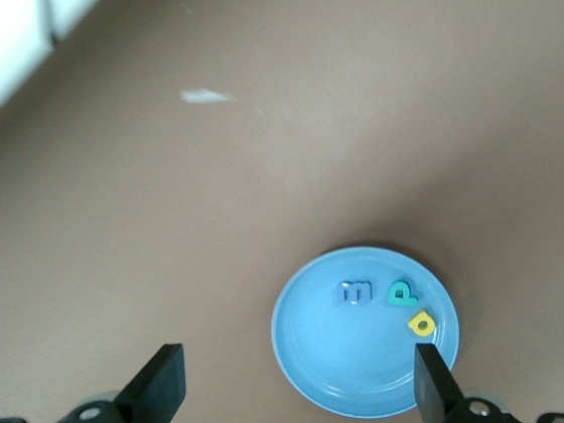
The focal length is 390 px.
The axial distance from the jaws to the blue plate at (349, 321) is 26.1 centimeters.
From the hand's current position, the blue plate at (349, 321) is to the right.
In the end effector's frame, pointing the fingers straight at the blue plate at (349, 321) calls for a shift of 3.7 centimeters to the right and 9.0 centimeters down.
